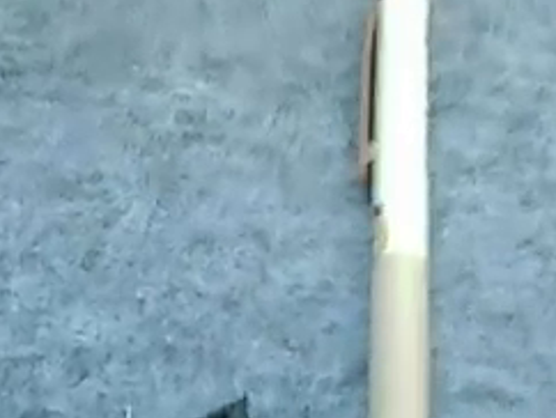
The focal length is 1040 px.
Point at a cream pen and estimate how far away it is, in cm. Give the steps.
Location: (400, 297)
Edges: (371, 288), (429, 288)
Apparent size = 429 - 371 = 58 px
Real size ≈ 1.0 cm
Depth = focal length × real size / apparent size = 1040 × 1.0 / 58 = 17.9 cm
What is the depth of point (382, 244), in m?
0.194
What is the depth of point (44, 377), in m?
0.207
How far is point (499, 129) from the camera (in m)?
0.207
